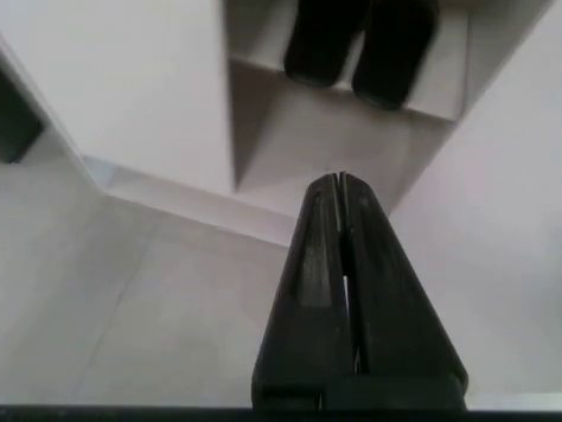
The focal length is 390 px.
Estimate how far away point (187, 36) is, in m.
0.447
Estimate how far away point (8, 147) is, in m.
0.764
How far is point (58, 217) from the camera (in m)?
0.812
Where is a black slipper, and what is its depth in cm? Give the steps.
Position in the image: (330, 13)
Edges: (294, 30), (351, 43)
Apparent size = √((351 - 294)² + (43 - 30)²) = 58 px
Real size ≈ 8.5 cm
Distance from the camera = focal length · real size / apparent size = 390 · 8.5 / 58 = 57.2 cm
